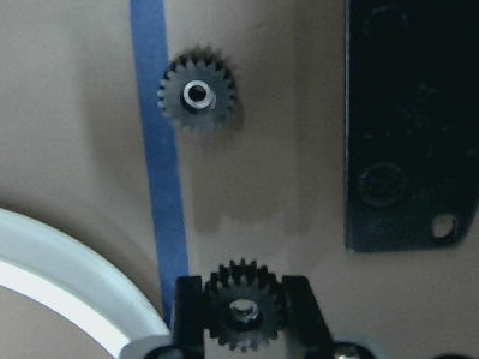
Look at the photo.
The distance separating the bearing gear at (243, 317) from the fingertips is 0.6 inches.
